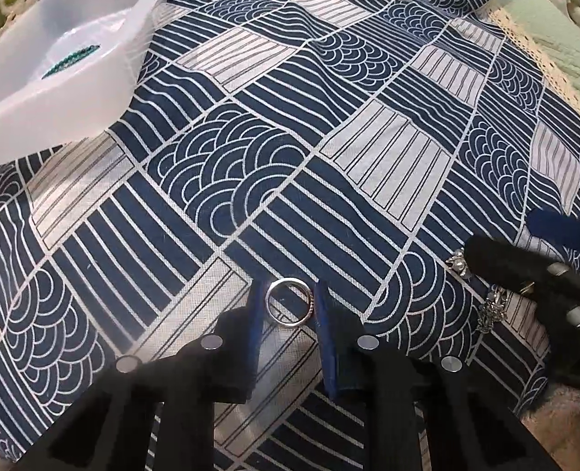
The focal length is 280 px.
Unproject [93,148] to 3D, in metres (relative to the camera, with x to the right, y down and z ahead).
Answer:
(-0.127, -0.055, 0.144)

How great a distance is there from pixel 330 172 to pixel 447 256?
3.29 inches

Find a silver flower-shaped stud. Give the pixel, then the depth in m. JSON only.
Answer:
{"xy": [457, 261], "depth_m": 0.136}

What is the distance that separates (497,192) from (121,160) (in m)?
0.254

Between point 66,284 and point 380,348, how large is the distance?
0.507 ft

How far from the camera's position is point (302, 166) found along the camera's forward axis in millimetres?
153

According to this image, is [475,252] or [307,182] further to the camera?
[307,182]

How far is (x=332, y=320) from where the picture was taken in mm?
93

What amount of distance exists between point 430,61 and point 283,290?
25.2 cm

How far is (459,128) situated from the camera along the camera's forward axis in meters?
0.180

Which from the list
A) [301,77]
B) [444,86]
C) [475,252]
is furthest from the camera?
[444,86]

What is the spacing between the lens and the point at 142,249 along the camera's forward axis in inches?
5.10

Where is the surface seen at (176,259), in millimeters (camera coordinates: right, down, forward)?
(-55, 12, 130)

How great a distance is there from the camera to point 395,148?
0.165m

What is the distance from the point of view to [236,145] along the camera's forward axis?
0.154 meters

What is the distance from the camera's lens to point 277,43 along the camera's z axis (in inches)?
7.65

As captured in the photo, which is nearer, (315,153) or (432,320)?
(432,320)

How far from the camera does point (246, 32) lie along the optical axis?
0.653 feet
